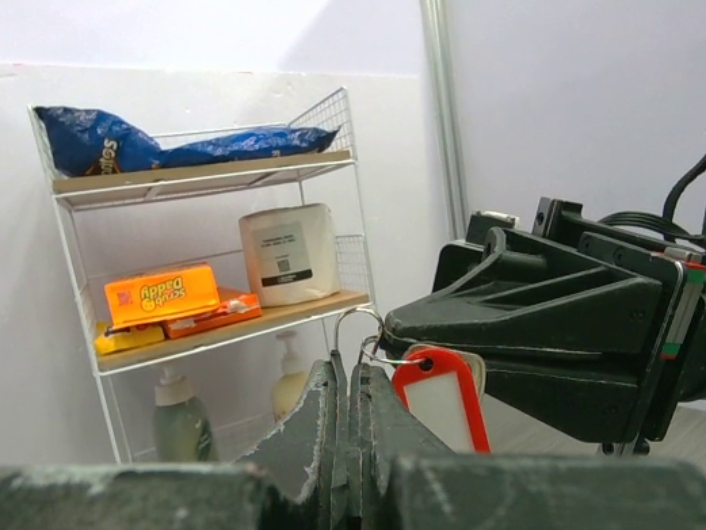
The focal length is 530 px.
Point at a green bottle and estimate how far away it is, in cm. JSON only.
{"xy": [180, 422], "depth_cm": 63.8}
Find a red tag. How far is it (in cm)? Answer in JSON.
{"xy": [434, 385], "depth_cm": 13.4}
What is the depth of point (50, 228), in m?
0.647
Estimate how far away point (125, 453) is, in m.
0.691
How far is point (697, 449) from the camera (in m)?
0.648
